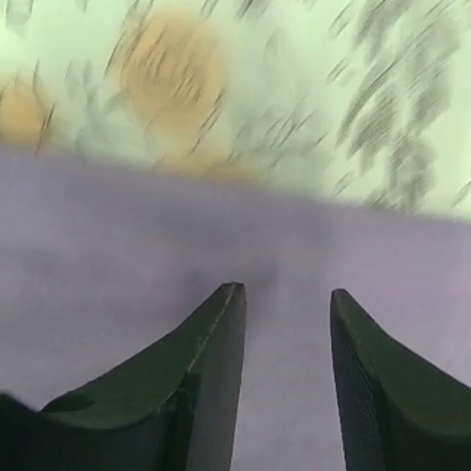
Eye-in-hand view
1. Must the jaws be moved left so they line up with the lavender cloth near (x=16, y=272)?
yes
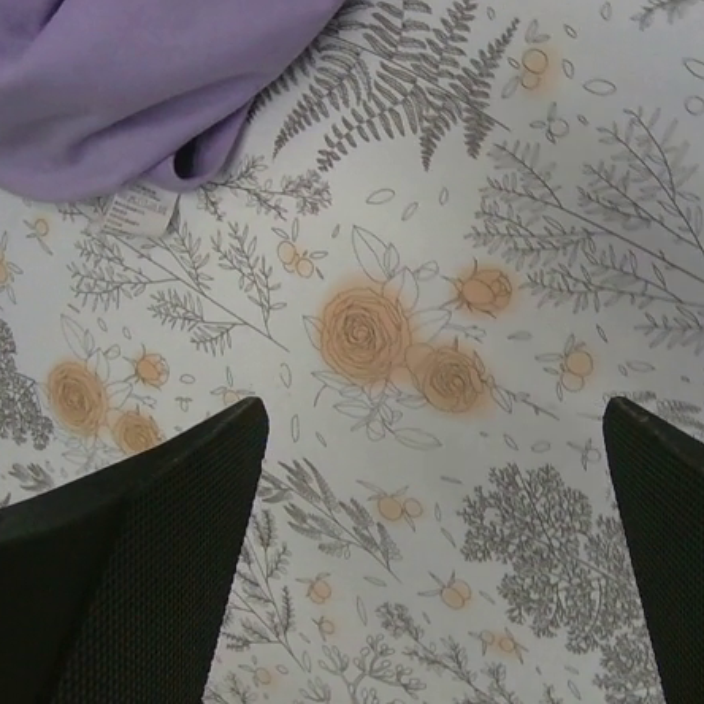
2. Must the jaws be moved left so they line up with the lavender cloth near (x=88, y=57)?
yes
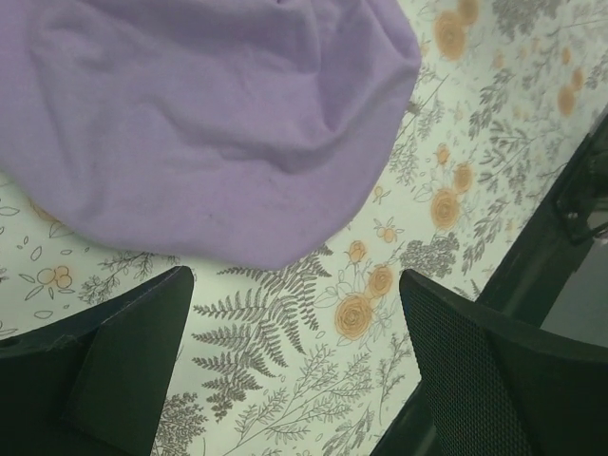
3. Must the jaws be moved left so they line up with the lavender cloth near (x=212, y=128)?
yes
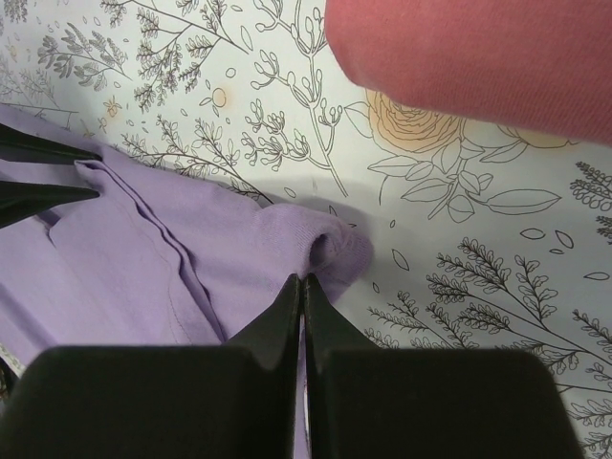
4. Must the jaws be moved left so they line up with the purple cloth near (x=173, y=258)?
yes
